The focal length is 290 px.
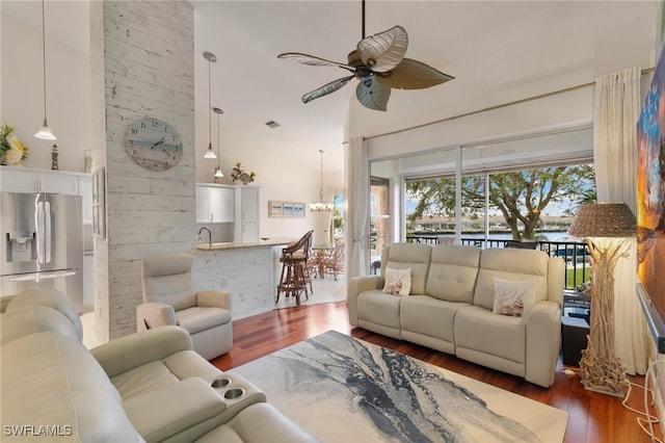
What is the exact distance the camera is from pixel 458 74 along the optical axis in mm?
3787

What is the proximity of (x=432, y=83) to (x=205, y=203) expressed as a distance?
5.57 meters

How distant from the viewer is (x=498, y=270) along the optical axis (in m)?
2.97

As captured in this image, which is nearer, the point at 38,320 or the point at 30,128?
the point at 38,320

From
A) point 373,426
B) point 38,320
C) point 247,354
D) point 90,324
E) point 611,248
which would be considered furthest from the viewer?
point 90,324

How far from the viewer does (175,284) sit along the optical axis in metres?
3.05

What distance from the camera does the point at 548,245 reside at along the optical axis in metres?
4.21

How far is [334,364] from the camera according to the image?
2705 mm

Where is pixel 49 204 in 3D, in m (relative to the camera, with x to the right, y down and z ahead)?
(-3.94, -0.24, 4.05)

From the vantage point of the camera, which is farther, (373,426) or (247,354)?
(247,354)

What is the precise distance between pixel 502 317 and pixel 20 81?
23.0 feet

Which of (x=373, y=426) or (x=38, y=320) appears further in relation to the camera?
(x=373, y=426)

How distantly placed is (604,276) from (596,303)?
0.23 m

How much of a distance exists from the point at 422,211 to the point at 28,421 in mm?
4592

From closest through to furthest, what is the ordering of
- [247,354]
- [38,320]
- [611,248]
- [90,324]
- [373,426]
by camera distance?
1. [38,320]
2. [373,426]
3. [611,248]
4. [247,354]
5. [90,324]

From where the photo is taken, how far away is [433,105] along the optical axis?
406 centimetres

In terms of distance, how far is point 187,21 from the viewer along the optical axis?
11.4ft

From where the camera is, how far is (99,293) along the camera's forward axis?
3.22 m

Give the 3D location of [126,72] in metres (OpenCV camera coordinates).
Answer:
(-2.17, -1.57, 3.05)

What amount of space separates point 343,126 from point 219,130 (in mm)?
2997

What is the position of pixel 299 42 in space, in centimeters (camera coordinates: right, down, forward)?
(-41, -225, 364)

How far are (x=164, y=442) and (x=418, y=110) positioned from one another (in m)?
4.39

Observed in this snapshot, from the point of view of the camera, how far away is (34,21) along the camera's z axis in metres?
4.29
